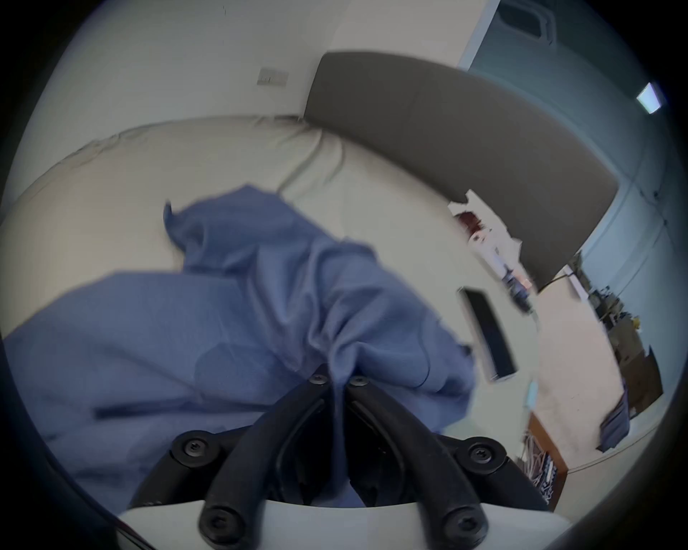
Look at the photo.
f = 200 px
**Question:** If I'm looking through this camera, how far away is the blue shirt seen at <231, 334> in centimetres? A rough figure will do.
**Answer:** 13cm.

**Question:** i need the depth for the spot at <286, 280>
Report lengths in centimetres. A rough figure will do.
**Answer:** 16cm.

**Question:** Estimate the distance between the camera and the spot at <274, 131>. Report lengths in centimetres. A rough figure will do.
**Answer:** 59cm.

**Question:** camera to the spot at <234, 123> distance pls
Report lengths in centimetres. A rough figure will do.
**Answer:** 59cm.

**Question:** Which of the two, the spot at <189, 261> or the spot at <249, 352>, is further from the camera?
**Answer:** The spot at <189, 261>.

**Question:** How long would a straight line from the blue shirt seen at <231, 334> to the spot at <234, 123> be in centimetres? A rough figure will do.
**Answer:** 87cm.

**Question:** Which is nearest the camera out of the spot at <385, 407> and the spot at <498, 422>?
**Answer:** The spot at <385, 407>.

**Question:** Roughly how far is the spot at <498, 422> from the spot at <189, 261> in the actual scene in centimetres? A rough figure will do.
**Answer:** 37cm.

